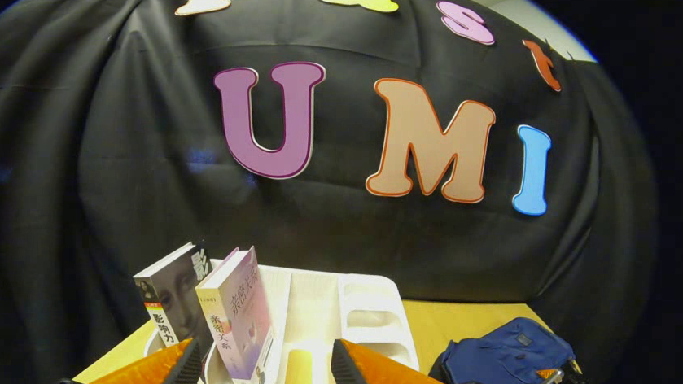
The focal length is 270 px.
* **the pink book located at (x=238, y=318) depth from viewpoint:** 271 mm
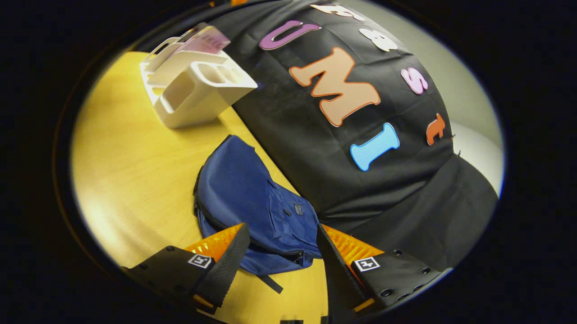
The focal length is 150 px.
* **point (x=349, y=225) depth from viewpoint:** 742 mm
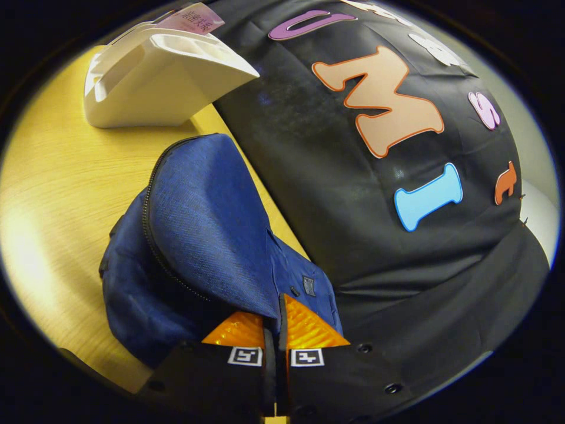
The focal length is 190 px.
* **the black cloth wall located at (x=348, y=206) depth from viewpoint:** 527 mm
